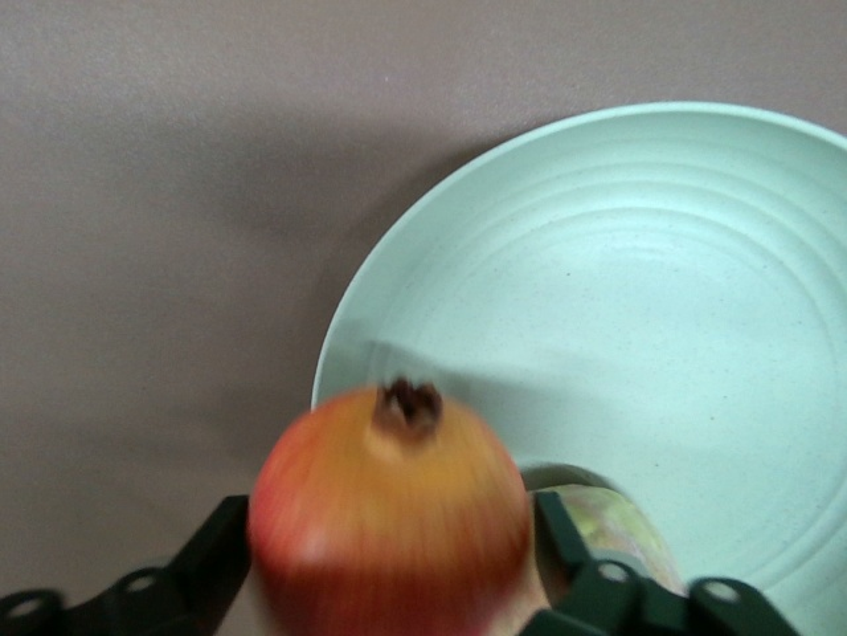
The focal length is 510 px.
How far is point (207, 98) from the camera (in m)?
0.174
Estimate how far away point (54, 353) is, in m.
0.204
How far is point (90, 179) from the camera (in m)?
0.184
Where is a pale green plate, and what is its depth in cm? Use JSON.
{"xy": [622, 284], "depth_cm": 17.8}
